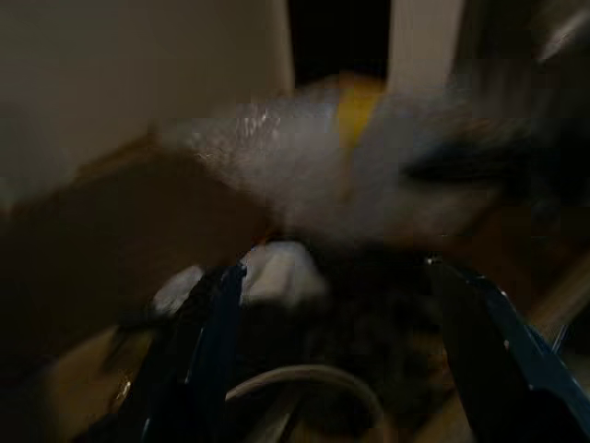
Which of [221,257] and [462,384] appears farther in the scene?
[221,257]

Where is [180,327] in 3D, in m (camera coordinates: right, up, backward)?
(-0.025, -0.023, -0.077)

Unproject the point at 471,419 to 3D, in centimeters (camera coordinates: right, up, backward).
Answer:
(3.8, -4.4, -8.1)

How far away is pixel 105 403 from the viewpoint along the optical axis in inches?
12.34

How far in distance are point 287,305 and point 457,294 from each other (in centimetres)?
26.0

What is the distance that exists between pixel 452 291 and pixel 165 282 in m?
0.35

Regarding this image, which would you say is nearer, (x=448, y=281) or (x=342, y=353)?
(x=448, y=281)

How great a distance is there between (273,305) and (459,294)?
0.860 feet

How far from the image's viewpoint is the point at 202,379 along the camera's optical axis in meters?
0.07

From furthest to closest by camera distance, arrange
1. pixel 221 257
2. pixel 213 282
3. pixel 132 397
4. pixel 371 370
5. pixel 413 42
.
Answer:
pixel 413 42 → pixel 221 257 → pixel 371 370 → pixel 213 282 → pixel 132 397

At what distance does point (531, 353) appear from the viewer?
0.07 meters

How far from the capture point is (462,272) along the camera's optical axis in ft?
0.31

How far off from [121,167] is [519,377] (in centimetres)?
32.7

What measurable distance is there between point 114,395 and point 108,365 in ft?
0.12

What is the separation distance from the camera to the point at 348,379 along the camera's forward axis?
0.933 feet

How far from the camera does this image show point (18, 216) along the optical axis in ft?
0.94

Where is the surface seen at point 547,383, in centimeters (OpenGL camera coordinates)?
(4.3, -2.9, -6.4)

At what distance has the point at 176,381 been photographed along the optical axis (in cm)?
6.5

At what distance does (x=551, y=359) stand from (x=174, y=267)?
0.36 meters

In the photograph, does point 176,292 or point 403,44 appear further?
point 403,44

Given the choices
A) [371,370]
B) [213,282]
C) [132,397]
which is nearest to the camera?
[132,397]

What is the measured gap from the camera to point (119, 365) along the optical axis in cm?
34.3

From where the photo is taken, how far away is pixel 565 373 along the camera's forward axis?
0.07 m
